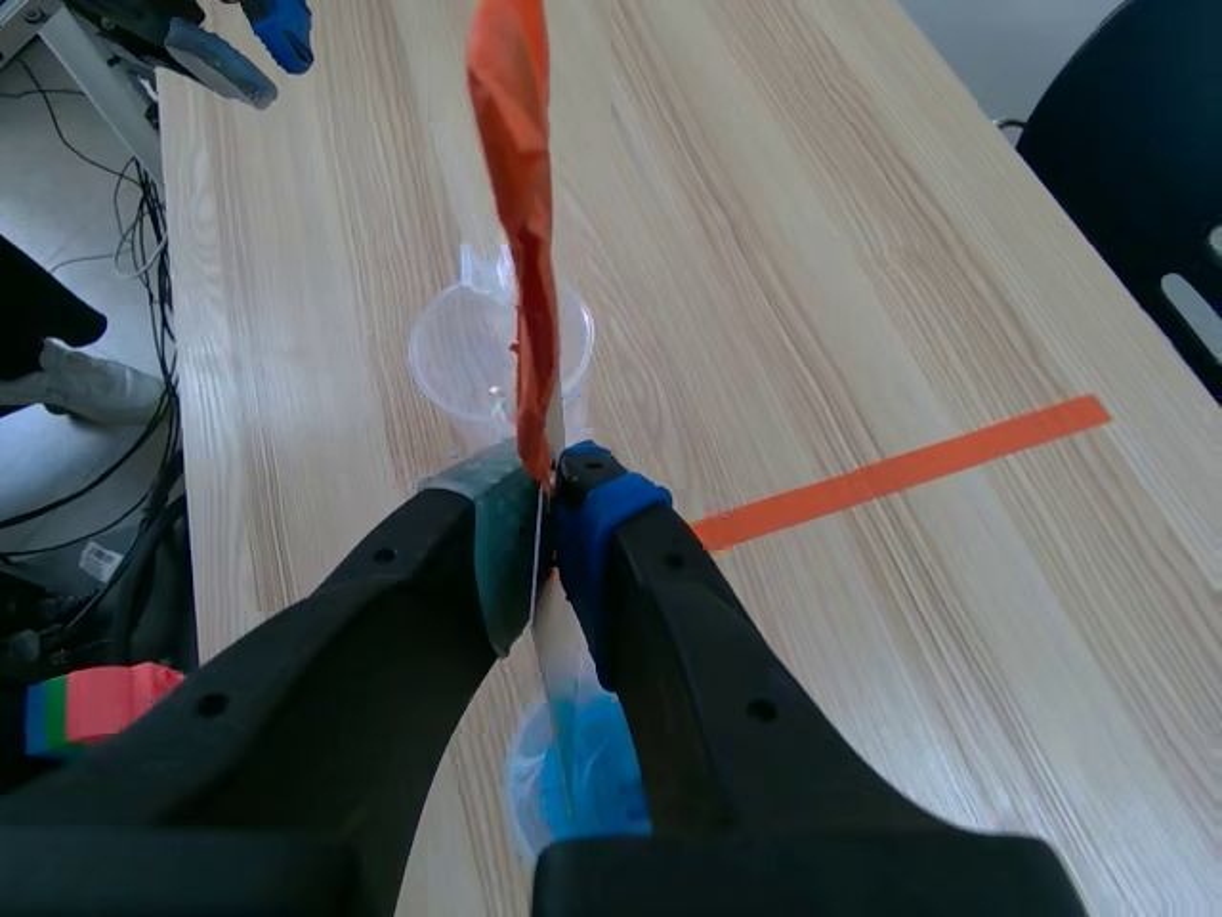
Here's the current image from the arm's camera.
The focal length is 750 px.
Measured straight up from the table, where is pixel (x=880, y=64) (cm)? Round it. 0
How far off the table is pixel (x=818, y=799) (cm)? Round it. 34
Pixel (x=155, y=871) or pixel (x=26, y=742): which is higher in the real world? pixel (x=155, y=871)
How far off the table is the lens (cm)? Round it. 40
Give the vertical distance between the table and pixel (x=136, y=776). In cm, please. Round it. 35
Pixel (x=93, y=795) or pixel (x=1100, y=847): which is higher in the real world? pixel (x=93, y=795)
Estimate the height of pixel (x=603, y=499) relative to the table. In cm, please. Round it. 31
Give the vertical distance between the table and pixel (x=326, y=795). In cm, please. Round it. 33
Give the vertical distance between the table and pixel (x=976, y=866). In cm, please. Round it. 35
